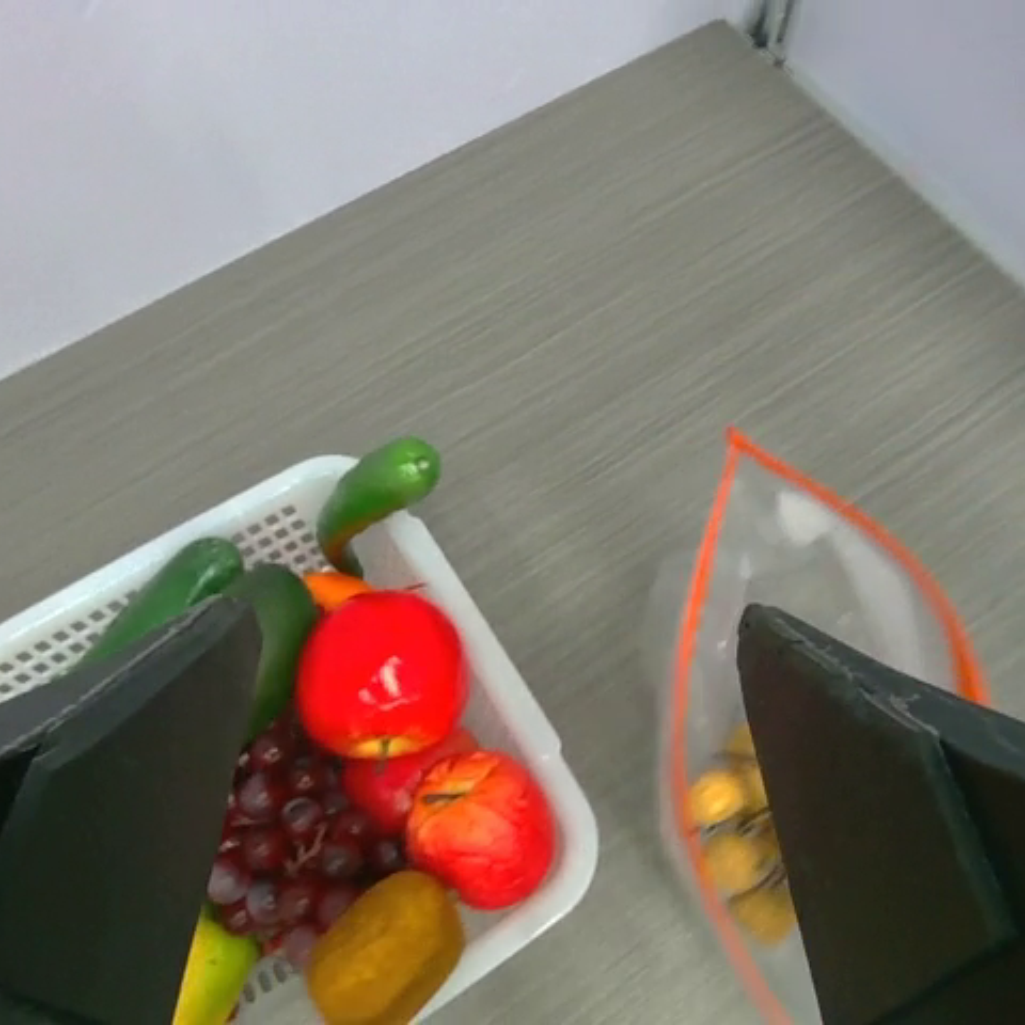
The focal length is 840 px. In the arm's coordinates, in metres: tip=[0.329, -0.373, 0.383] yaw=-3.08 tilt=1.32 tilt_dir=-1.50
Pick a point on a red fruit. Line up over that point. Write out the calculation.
Red fruit: pixel (381, 663)
Where the gripper would land: (528, 794)
Offset right in the image ≈ -0.063 m
Offset up in the image ≈ 0.052 m
Image right, in the arm's axes = (cos(yaw), sin(yaw)) = (cos(-3.08), sin(-3.08)) = (-0.998, -0.062)
Image up, in the arm's axes = (-sin(yaw), cos(yaw)) = (0.062, -0.998)
Move = offset right × image right + offset up × image up = -0.063 × (-0.998, -0.062) + 0.052 × (0.062, -0.998) = (0.066, -0.048) m
New position = tip + move = (0.329, -0.373) + (0.066, -0.048) = (0.395, -0.421) m
Distance to move = √(0.066² + (-0.048)²) = 0.082 m
Already lined up (within 0.02 m)? 0.082 ≥ 0.02, so no
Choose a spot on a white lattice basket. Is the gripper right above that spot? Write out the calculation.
White lattice basket: pixel (11, 660)
Where the gripper would land: (528, 794)
Offset right in the image ≈ -0.266 m
Offset up in the image ≈ 0.071 m
Image right, in the arm's axes = (cos(yaw), sin(yaw)) = (cos(-3.08), sin(-3.08)) = (-0.998, -0.062)
Image up, in the arm's axes = (-sin(yaw), cos(yaw)) = (0.062, -0.998)
Move = offset right × image right + offset up × image up = -0.266 × (-0.998, -0.062) + 0.071 × (0.062, -0.998) = (0.270, -0.054) m
New position = tip + move = (0.329, -0.373) + (0.270, -0.054) = (0.599, -0.427) m
Distance to move = √(0.270² + (-0.054)²) = 0.275 m
Lined up (within 0.02 m)? 0.275 ≥ 0.02, so no
